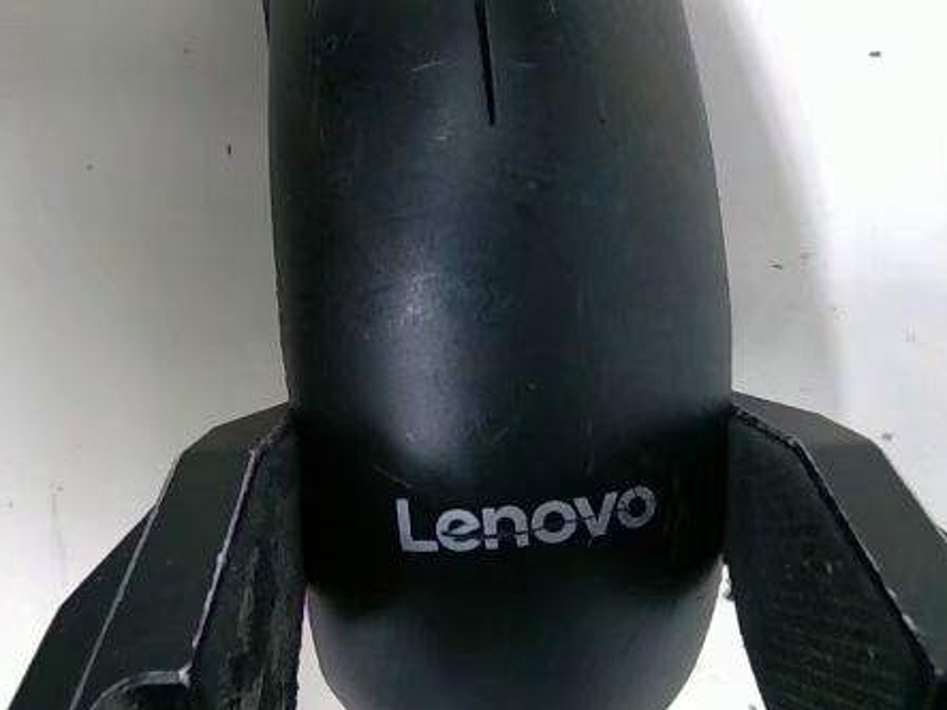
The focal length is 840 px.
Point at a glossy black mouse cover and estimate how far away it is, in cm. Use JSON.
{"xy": [501, 270], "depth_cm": 8.3}
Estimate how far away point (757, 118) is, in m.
0.14
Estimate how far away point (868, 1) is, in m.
0.14
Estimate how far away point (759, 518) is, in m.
0.08
